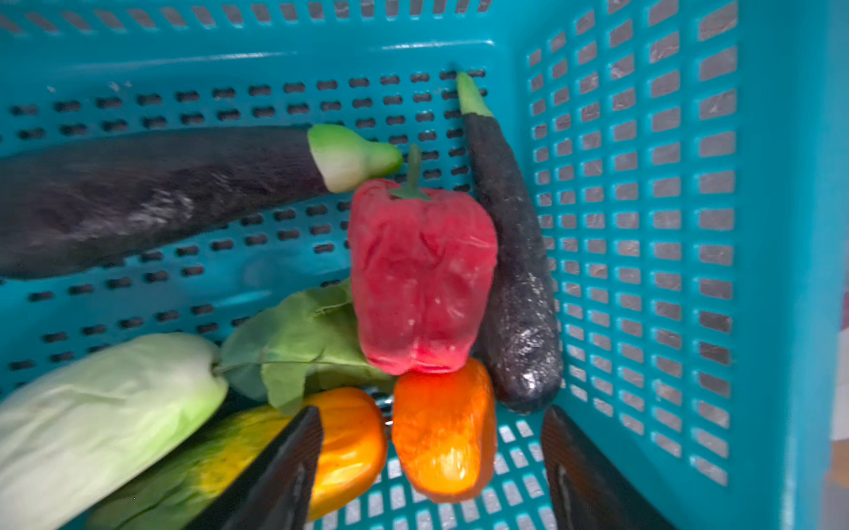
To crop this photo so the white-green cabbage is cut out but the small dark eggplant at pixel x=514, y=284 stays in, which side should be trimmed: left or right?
left

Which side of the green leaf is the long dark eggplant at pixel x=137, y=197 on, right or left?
left

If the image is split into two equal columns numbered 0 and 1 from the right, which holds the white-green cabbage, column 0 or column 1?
column 1

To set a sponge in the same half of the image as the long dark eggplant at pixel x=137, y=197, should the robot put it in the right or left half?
left

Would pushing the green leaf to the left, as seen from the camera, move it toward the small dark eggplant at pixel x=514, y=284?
no

